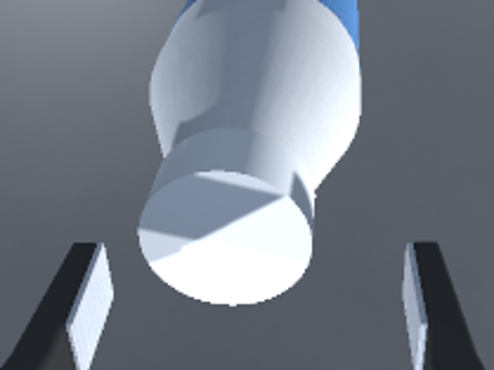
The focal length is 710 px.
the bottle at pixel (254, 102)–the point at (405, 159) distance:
0.171 m
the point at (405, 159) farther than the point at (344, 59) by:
0.141 m
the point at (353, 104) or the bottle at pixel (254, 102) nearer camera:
the bottle at pixel (254, 102)
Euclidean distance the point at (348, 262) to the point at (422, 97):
0.092 m
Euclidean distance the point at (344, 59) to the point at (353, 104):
0.010 m
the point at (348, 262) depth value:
0.330 m
